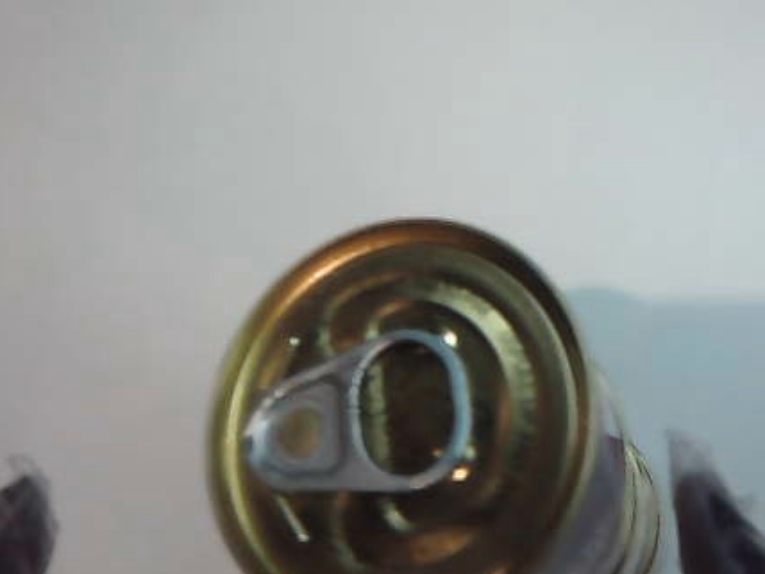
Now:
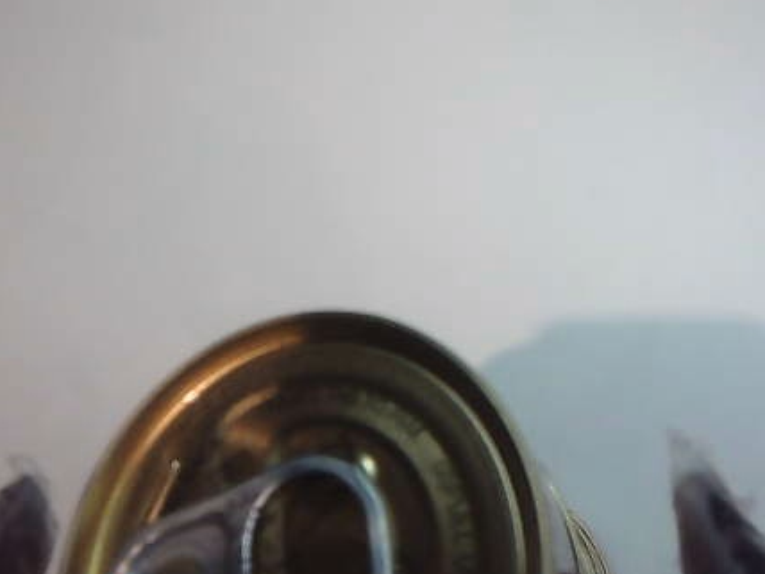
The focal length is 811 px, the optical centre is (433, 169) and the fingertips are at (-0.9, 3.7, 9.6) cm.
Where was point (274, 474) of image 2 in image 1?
[374, 344]
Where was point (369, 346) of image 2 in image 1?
[446, 246]
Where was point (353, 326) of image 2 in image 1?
[436, 230]
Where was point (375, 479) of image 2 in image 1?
[455, 346]
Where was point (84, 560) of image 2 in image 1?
[224, 414]
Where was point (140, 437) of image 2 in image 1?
[272, 309]
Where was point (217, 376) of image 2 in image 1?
[329, 271]
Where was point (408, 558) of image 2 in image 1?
[481, 404]
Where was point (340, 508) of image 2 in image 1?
[427, 368]
